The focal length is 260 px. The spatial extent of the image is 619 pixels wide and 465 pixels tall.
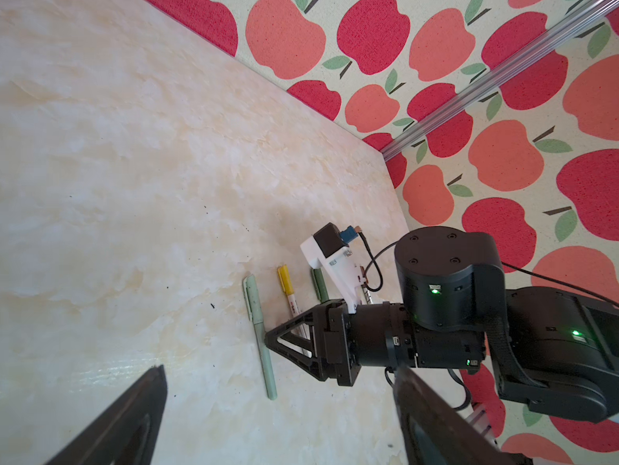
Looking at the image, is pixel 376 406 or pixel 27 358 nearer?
pixel 27 358

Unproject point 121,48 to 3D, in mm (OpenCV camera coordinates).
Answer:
(-261, -238, 332)

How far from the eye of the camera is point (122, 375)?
0.703ft

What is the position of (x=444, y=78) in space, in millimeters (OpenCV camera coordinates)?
(365, -399, 770)

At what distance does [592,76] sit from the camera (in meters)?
0.667

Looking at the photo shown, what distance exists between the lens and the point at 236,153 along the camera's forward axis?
0.418 metres

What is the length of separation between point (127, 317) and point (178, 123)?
10.03 inches

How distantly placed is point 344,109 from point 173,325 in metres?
0.705

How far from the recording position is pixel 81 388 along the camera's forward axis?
0.630 ft

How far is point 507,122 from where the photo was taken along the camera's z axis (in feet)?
2.505

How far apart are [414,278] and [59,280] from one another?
29.2 centimetres

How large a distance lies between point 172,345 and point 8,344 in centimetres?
11.9

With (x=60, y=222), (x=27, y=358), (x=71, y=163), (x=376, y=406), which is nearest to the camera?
(x=27, y=358)

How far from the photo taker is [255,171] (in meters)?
0.436

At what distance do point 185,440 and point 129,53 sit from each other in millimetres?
447

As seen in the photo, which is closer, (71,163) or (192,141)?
(71,163)

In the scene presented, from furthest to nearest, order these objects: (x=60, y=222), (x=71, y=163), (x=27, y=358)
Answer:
1. (x=71, y=163)
2. (x=60, y=222)
3. (x=27, y=358)

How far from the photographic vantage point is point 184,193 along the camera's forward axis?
1.058 feet

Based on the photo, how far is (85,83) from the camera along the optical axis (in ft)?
0.911

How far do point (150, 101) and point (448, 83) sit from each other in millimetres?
792

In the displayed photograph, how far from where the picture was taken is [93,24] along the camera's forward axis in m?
0.313

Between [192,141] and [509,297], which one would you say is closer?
[509,297]

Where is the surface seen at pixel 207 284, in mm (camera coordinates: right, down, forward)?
(-122, 57, 301)
